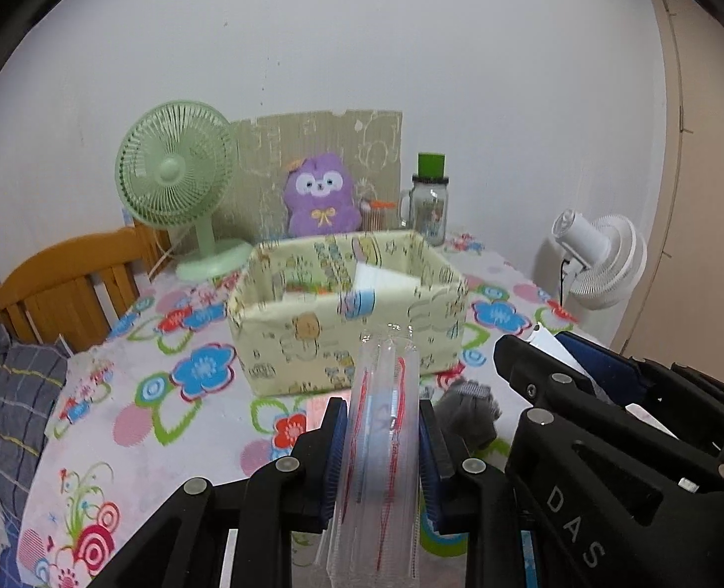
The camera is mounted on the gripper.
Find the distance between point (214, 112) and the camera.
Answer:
~14.5in
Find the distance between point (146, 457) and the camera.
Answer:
~7.7in
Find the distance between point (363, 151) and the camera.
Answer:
~24.8in
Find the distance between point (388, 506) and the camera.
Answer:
~2.9in
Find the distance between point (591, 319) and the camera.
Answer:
~39.6in
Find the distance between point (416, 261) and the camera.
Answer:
~13.7in
